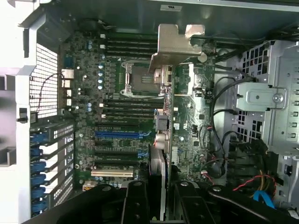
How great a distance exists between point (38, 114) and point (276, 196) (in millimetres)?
410

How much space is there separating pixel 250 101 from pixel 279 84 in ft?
0.184

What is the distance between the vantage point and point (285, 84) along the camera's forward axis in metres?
0.306

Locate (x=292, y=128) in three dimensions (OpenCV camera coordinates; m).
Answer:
(0.247, 0.025, 0.313)

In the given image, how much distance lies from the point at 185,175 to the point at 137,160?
110 millimetres

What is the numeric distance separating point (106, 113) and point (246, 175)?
0.944 ft

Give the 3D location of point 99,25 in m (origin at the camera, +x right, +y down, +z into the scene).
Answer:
(-0.091, -0.164, 0.338)

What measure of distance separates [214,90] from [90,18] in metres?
0.273

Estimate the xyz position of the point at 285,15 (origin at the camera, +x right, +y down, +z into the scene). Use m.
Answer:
(0.189, -0.136, 0.253)

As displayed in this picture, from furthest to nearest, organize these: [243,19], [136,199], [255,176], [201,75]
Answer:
1. [201,75]
2. [255,176]
3. [243,19]
4. [136,199]

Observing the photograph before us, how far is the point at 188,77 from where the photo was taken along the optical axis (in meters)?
0.336

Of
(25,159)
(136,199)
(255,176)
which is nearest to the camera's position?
(136,199)

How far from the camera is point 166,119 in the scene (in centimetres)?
13.8

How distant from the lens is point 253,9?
9.29 inches

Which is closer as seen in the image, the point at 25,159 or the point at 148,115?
the point at 25,159

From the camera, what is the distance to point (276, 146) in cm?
31.3

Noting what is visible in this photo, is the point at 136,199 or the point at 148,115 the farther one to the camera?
the point at 148,115

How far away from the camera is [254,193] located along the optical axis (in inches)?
12.11

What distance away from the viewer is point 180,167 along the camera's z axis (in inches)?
15.54

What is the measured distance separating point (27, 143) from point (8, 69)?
9.59 inches

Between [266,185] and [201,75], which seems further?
[201,75]

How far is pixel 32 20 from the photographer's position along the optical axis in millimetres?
229

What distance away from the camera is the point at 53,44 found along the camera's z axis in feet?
0.981
